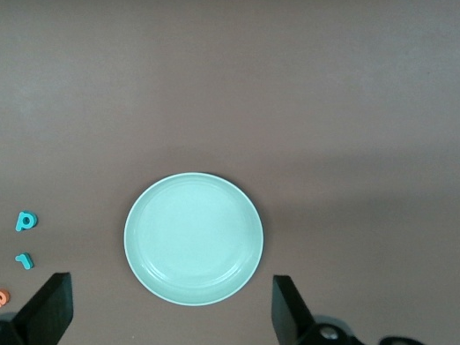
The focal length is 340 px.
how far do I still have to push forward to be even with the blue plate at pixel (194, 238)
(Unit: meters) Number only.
0.33
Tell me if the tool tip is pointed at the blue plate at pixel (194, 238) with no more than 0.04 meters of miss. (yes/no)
No.
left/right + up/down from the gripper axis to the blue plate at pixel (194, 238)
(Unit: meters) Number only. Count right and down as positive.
[0.01, 0.10]
